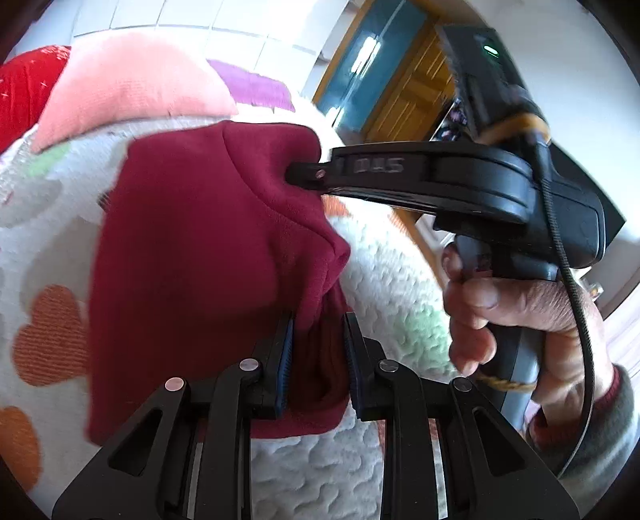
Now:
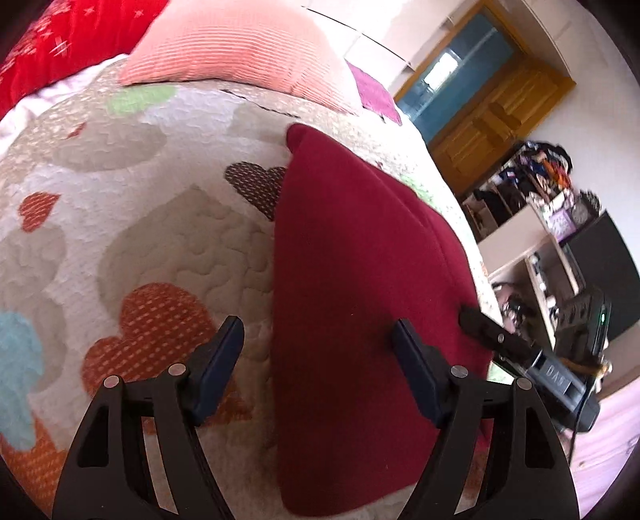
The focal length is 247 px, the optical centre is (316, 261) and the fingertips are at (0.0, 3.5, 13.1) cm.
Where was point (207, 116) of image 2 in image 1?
[92, 160]
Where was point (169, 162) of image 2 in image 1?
[63, 203]
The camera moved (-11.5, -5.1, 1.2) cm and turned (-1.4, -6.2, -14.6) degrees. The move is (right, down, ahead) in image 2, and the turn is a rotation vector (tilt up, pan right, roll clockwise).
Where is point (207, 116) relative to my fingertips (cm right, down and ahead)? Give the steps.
Same point in image 1: (92, 160)
Lens distortion: too large to triangulate
Depth by eye: about 22.2 cm
Right of the camera: about -12.2 cm
Down from the camera: about -16.3 cm
From the fingertips = (right, down, depth) - fingertips = (-12.2, -16.3, 22.2) - (0.0, 3.5, 13.1) = (-12.2, -19.8, 9.1) cm
If I closed now, would that point be between the fingertips? no
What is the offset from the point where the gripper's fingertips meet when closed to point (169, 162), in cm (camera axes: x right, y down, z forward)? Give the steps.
Same point in image 1: (63, 203)
Lens distortion: too large to triangulate
Depth by eye: about 17.4 cm
Right of the camera: about -12.8 cm
Down from the camera: about -8.7 cm
From the fingertips = (right, down, depth) - fingertips = (-12.8, -8.7, 17.4) - (0.0, 3.5, 13.1) = (-12.8, -12.2, 4.3) cm
If I closed now, would that point be between the fingertips? no
